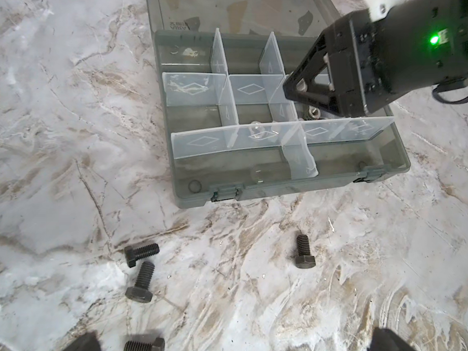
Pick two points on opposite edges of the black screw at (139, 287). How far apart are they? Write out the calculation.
Actual size: about 3.2 cm
Edges: (138, 301), (141, 265)
Size in the image = sqrt((141 - 138)^2 + (301 - 265)^2) = 36 px
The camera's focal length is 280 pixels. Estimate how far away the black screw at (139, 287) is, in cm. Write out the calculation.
Distance from the camera = focal length * actual size / size in the image = 280 * 3.2 / 36 = 24.9 cm
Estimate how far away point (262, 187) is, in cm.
28.9
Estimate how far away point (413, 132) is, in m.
0.437
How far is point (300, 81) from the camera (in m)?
0.265
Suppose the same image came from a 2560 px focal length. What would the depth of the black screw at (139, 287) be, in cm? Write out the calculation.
Distance from the camera = focal length * actual size / size in the image = 2560 * 3.2 / 36 = 227.6 cm
